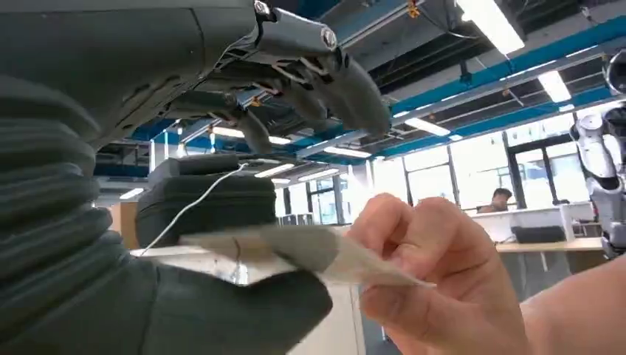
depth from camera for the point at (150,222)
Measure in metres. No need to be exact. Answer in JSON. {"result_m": 0.57}
